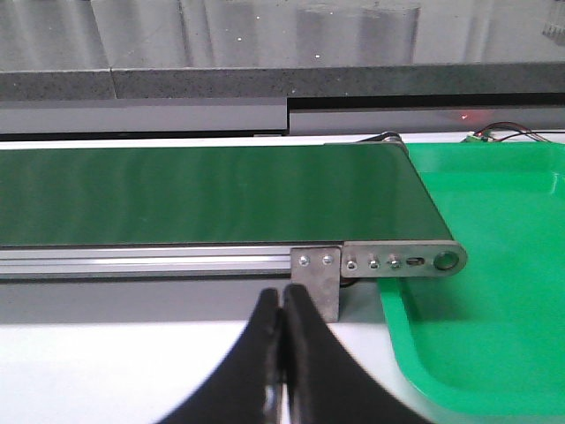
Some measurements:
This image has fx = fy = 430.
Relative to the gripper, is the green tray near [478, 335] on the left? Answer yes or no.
No
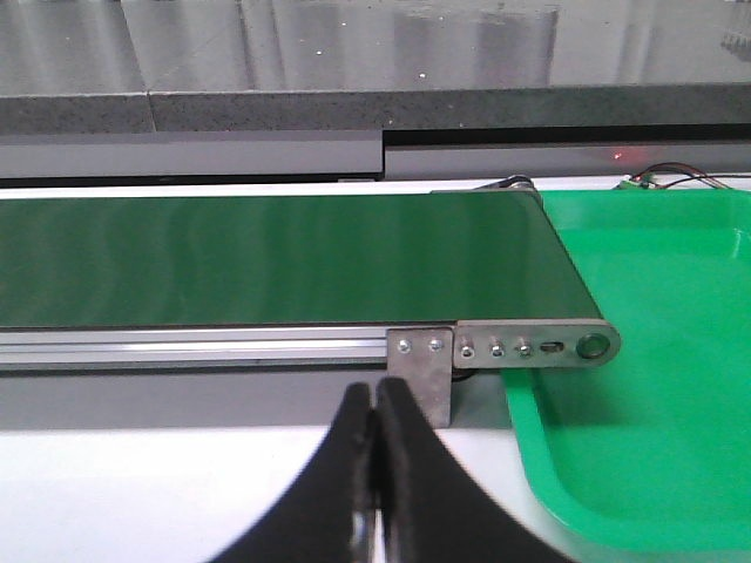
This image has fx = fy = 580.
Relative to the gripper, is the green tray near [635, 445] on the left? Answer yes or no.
No
